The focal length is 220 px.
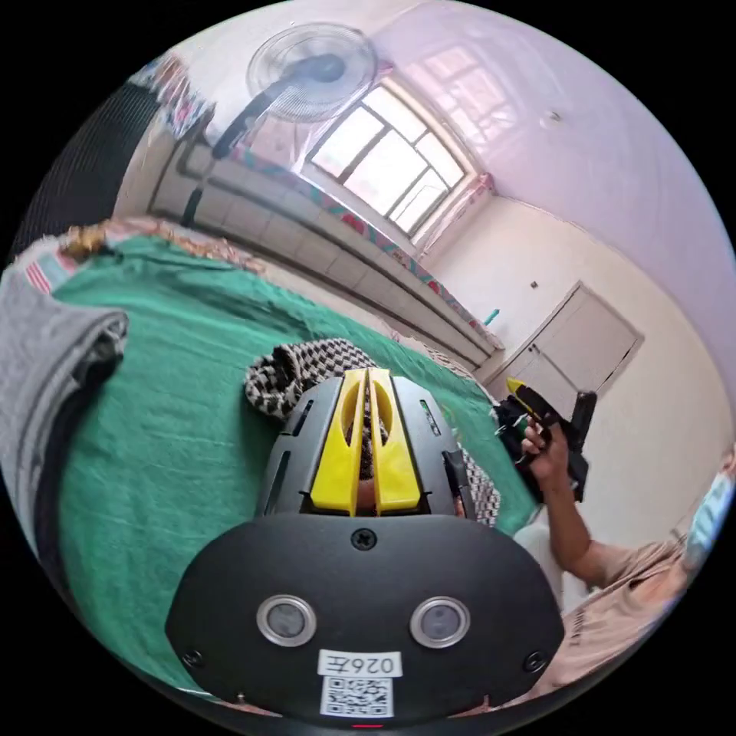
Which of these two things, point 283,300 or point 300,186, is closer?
point 283,300

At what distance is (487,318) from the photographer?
9.180 ft

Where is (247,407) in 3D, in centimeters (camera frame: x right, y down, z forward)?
(-18.5, 4.7, 28.9)

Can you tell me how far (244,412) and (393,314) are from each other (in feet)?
5.450

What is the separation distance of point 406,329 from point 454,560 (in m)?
2.001

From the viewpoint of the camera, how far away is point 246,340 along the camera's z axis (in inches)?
15.17

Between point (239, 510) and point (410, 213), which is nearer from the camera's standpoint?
point (239, 510)

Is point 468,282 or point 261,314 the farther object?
point 468,282

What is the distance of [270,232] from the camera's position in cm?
101.3

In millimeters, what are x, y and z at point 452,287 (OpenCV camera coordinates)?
(1382, -1493, 3366)

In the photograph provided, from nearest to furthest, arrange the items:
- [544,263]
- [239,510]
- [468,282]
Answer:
1. [239,510]
2. [544,263]
3. [468,282]

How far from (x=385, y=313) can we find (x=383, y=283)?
281 millimetres

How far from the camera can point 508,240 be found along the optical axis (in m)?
2.652

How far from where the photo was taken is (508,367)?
2.640 m

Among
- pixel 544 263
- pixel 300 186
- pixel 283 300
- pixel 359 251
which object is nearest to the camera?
pixel 283 300

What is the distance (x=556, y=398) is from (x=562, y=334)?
0.821 metres

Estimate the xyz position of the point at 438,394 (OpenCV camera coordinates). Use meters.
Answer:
(0.262, 0.073, 0.818)

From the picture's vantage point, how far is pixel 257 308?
0.467 metres

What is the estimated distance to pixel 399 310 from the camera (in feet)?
5.830

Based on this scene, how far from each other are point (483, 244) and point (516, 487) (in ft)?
12.290

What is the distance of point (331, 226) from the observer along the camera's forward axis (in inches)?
43.95

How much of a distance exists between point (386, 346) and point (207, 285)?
0.588m

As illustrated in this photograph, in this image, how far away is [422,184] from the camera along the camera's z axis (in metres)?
2.645
